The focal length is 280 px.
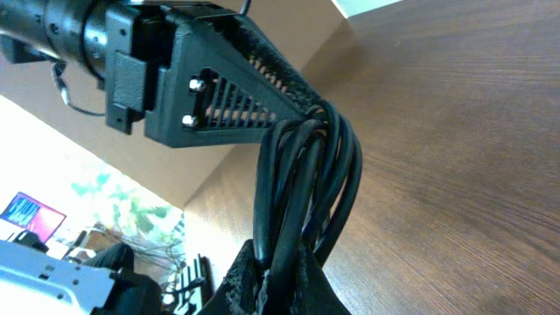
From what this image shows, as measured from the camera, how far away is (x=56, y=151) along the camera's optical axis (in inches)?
83.09

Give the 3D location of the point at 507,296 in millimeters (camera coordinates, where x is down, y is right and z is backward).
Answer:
(104, 172, -210)

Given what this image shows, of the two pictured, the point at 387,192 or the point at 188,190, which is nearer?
the point at 387,192

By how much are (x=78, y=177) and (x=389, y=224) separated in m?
2.516

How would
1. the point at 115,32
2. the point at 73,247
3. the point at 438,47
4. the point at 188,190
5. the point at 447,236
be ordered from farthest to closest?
the point at 73,247 → the point at 188,190 → the point at 438,47 → the point at 447,236 → the point at 115,32

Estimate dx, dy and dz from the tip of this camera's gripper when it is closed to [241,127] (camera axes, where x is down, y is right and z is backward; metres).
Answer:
(-0.051, -0.019, -0.062)

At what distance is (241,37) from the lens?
183 mm

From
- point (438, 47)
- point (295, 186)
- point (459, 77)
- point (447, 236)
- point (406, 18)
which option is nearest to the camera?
point (295, 186)

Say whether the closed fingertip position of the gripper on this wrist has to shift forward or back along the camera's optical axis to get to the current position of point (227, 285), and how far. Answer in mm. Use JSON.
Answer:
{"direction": "back", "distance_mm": 30}

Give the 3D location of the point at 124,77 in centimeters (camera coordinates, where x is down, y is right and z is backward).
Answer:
(-3.7, -7.3, -13.4)

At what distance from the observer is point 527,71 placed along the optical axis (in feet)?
1.040

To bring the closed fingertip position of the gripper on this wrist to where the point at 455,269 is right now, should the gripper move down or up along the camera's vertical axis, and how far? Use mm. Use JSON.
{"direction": "down", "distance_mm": 64}

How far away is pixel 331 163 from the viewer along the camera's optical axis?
0.358ft

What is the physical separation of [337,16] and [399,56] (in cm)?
46.1

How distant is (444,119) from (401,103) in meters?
0.090

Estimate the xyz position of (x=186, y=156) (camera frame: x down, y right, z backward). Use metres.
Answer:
(0.000, -0.275, -0.859)

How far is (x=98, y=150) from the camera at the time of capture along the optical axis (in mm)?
773

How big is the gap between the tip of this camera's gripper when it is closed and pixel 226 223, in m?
0.535

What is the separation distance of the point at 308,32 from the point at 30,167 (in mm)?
2294

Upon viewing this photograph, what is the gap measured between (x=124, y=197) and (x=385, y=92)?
2.389m

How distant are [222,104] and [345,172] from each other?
0.081 m

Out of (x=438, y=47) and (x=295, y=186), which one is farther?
(x=438, y=47)

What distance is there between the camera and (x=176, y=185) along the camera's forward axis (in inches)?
34.48

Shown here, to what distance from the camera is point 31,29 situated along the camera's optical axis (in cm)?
15.8

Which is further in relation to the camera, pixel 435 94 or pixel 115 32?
pixel 435 94

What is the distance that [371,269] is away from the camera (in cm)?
30.3

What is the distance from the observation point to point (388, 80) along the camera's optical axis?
0.509 m
